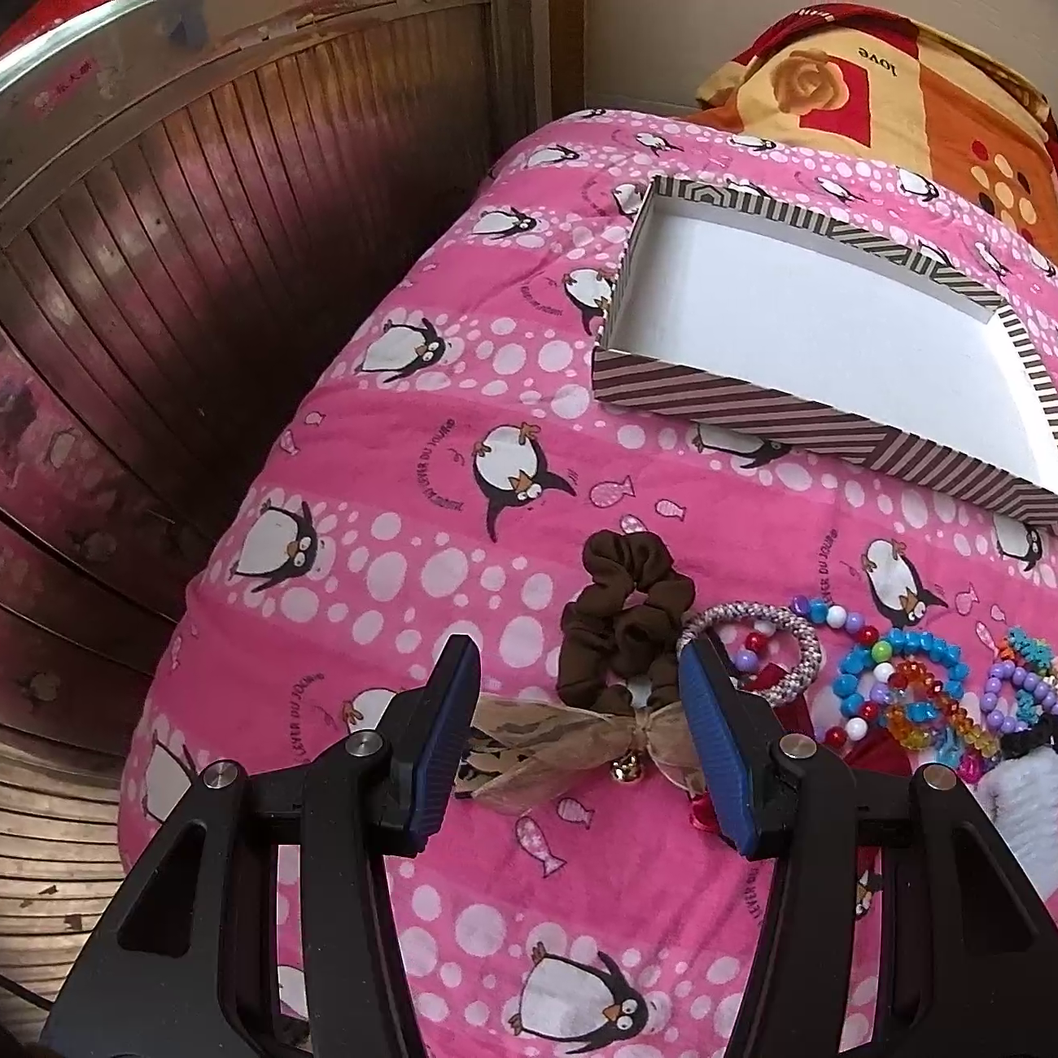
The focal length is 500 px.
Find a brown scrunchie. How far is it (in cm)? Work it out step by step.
Location: (608, 637)
Edges: (562, 612), (680, 631)
Apparent span = sqrt((680 - 562)^2 + (631 - 612)^2) = 120 px
Physical span ≈ 4.5 cm
Distance = focal length * physical span / apparent span = 500 * 4.5 / 120 = 18.8 cm
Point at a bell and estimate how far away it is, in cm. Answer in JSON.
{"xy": [626, 769], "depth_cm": 16.5}
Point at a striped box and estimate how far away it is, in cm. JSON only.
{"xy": [631, 380], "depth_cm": 22.6}
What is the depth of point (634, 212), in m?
0.345
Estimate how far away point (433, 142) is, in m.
0.432
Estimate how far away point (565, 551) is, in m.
0.212
